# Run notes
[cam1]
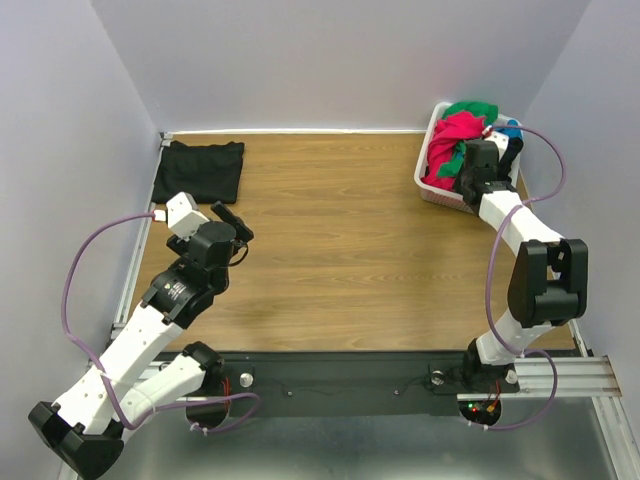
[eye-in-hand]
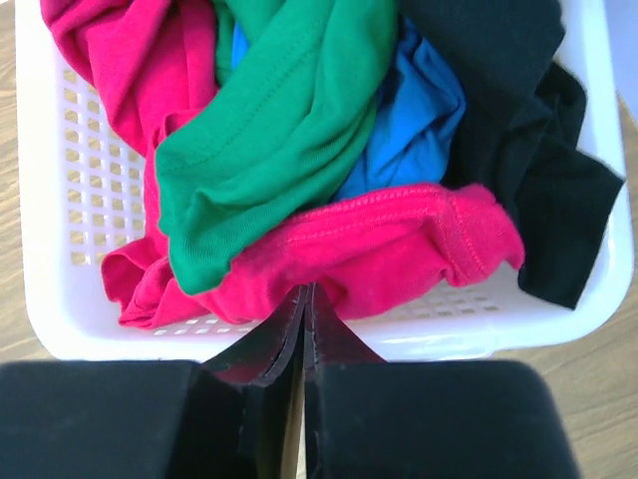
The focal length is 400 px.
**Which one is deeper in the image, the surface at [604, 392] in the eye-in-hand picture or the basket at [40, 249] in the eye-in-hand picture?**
The surface at [604, 392] in the eye-in-hand picture is farther.

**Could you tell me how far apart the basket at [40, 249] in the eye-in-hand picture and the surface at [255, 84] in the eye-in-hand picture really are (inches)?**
About 4.9 inches apart.

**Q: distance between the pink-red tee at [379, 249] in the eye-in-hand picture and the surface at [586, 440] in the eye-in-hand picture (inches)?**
Around 8.9 inches.

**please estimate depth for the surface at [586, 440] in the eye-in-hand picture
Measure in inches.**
Around 10.0 inches.

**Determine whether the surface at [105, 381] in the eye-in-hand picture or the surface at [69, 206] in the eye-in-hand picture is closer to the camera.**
The surface at [105, 381] in the eye-in-hand picture is the nearer one.

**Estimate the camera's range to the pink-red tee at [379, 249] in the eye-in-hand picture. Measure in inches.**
The depth is 5.6 inches.

